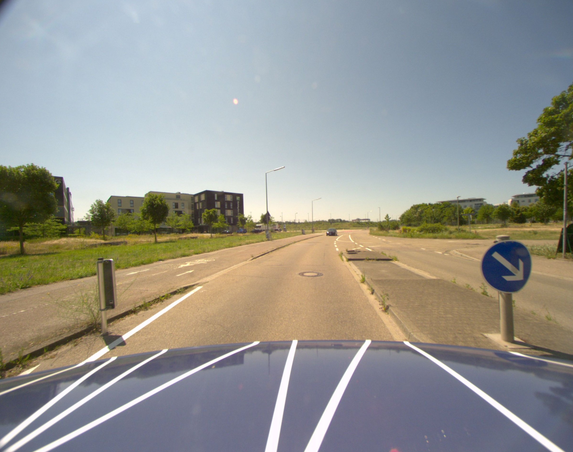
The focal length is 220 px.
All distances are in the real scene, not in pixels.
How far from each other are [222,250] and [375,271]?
1143 centimetres

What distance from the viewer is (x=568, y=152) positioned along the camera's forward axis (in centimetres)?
1120

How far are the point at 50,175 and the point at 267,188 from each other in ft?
60.8

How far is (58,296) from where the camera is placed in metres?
5.65

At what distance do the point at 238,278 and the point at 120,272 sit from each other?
4.88m

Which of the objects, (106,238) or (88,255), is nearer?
(88,255)

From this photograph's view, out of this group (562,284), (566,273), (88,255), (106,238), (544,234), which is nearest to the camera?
(562,284)

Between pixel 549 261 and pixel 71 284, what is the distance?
16694mm

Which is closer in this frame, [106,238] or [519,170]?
[519,170]

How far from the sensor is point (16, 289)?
5914 millimetres

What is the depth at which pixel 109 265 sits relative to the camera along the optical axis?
33.6ft

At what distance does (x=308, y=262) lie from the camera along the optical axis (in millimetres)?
10428

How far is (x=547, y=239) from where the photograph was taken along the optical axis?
22.3 meters

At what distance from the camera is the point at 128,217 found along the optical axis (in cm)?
6174

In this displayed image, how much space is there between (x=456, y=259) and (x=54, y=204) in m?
28.5

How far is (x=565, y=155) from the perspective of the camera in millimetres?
11333

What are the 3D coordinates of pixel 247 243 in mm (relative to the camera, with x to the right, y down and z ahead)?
(-3612, 1720, 20743)

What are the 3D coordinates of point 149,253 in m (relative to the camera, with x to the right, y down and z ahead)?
(-9.27, 1.87, 15.07)

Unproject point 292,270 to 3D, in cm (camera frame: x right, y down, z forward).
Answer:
(26, 180, 874)

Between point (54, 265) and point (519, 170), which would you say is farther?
point (519, 170)

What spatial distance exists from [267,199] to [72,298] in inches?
861

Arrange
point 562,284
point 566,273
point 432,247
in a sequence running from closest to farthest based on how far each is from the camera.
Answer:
point 562,284 < point 566,273 < point 432,247

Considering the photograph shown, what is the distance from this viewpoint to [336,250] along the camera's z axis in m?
15.3
